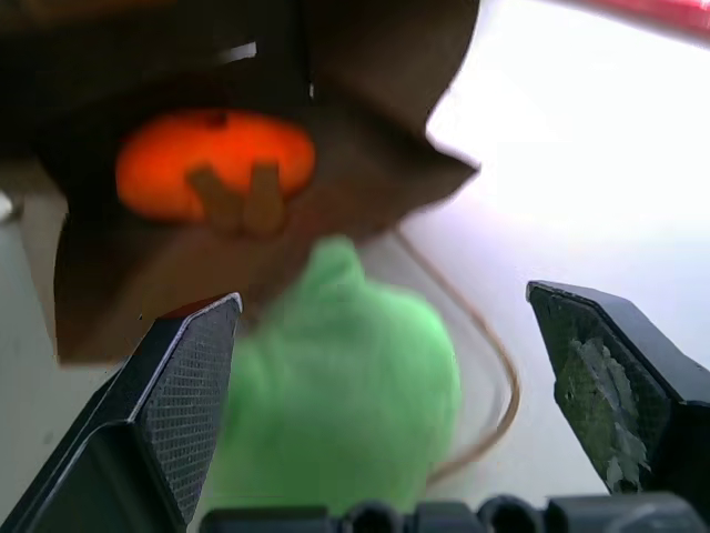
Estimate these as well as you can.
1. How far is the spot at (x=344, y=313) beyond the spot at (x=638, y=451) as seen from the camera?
About 7.0 cm.
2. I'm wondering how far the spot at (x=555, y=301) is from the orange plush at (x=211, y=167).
About 16.6 cm.
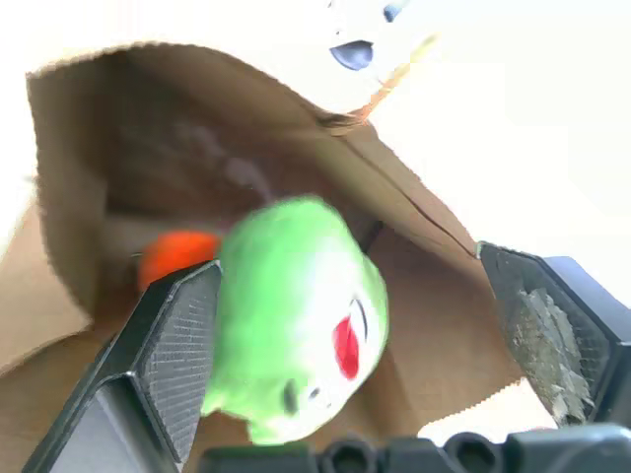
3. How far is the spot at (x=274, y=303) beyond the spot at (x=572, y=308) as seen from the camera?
About 5.6 cm.
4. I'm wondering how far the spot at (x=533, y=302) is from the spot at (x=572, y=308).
About 1.2 cm.
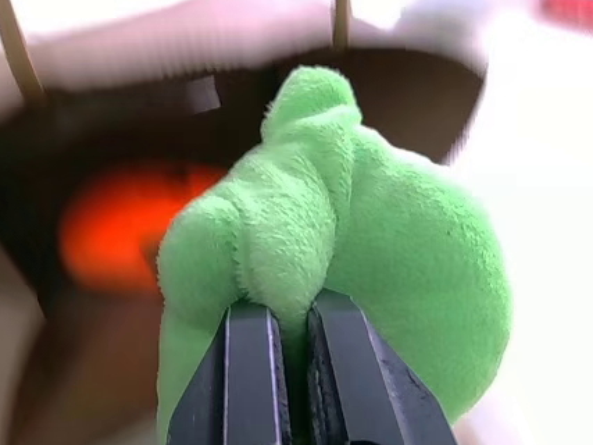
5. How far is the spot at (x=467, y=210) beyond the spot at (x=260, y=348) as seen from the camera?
About 4.2 cm.
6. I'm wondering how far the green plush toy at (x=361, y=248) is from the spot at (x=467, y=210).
About 2.5 cm.
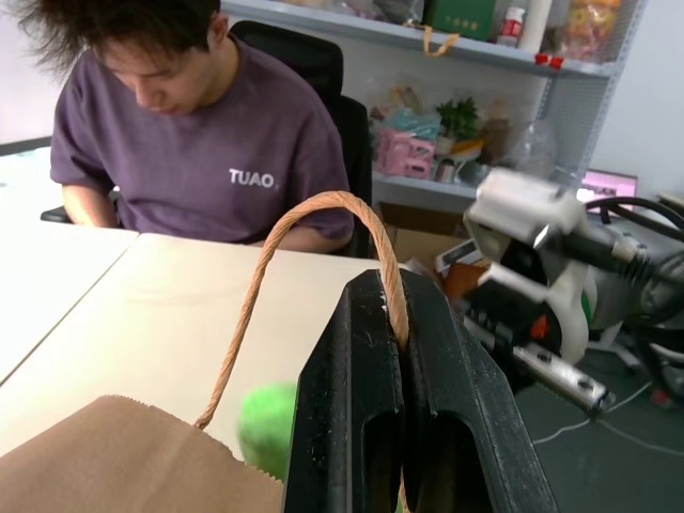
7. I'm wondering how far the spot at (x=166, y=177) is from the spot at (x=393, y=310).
About 76.4 cm.
